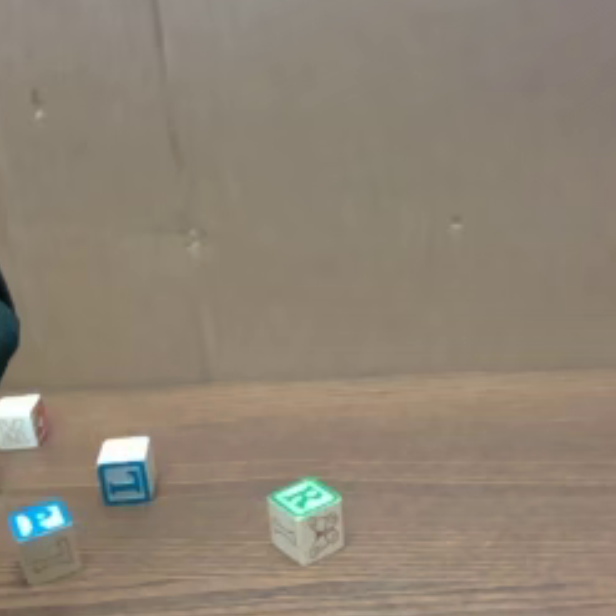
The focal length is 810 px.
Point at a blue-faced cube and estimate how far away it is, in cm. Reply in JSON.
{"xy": [128, 480], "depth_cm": 49.1}
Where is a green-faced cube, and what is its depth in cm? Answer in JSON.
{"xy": [305, 505], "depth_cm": 41.7}
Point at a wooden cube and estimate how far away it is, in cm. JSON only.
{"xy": [16, 412], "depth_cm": 57.5}
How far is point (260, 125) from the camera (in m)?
0.561
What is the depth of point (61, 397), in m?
0.669
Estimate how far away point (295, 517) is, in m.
0.412
